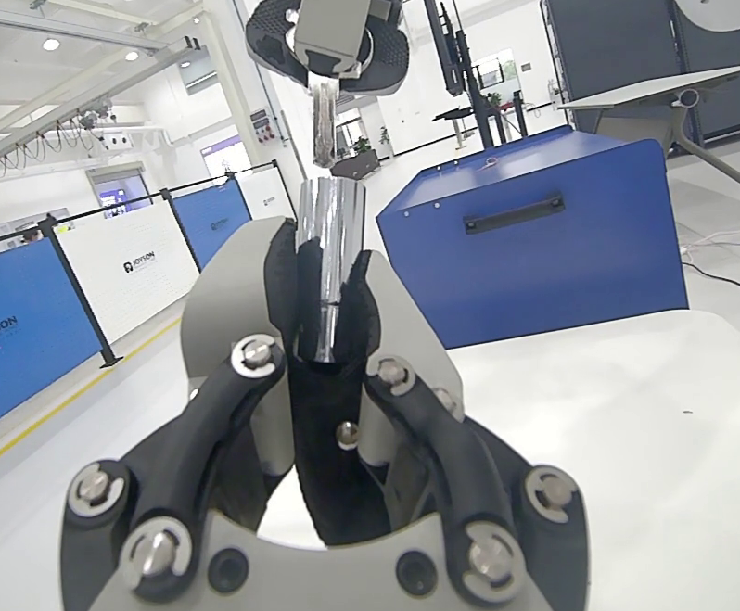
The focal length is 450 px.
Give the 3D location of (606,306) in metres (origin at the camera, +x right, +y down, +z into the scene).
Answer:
(0.355, 0.000, 0.698)

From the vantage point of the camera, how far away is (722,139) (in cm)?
363.8

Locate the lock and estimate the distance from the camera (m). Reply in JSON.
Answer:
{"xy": [328, 246], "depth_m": 0.119}

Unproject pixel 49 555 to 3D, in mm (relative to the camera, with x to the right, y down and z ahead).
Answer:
(-1094, 867, 1454)

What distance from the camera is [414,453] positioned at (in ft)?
0.28

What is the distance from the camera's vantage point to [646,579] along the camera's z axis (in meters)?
0.31

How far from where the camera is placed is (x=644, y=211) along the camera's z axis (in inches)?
24.99

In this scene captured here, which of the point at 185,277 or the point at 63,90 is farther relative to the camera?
the point at 63,90

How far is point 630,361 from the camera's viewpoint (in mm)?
540

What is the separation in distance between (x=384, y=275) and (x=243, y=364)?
0.05m

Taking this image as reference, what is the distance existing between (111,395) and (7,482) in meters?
0.76

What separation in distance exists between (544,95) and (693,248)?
4271 mm

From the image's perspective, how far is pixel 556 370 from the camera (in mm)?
567

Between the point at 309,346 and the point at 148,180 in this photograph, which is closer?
the point at 309,346

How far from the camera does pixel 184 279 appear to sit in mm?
4354

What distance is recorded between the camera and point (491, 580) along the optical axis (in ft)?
0.20

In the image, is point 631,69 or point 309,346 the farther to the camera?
point 631,69

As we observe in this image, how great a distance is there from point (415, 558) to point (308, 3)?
0.15 m
